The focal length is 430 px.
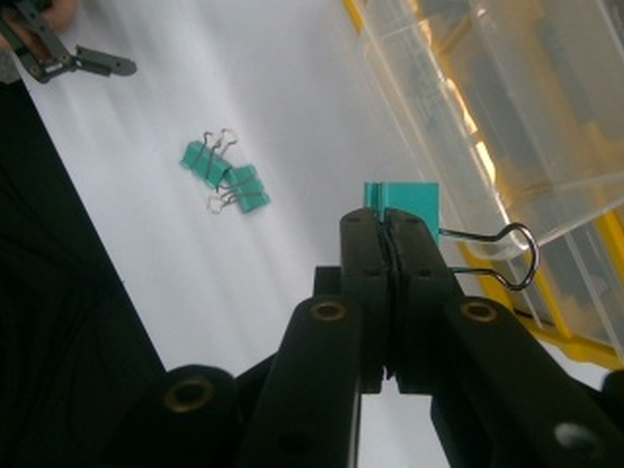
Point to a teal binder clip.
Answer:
[404,205]

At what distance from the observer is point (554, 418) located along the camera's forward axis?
49mm

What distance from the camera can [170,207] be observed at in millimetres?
423

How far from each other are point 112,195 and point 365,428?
0.340 m

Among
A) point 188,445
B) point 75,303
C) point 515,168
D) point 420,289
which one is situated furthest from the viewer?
point 75,303

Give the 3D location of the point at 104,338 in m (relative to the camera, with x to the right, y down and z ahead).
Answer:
(-0.241, 0.122, 0.514)

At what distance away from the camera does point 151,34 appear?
424 mm

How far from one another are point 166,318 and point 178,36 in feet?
0.908

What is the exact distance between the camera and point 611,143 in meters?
0.167

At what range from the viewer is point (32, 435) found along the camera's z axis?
47.6 centimetres

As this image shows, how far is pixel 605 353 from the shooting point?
268mm

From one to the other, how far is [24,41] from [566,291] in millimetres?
443

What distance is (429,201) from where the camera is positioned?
14.3 cm

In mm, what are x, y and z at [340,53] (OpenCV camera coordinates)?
(30, -184, 432)

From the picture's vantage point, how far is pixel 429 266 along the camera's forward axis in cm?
8.5

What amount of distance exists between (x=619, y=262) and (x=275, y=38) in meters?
0.362

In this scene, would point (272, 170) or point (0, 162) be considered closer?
point (272, 170)

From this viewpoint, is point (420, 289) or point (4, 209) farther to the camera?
point (4, 209)
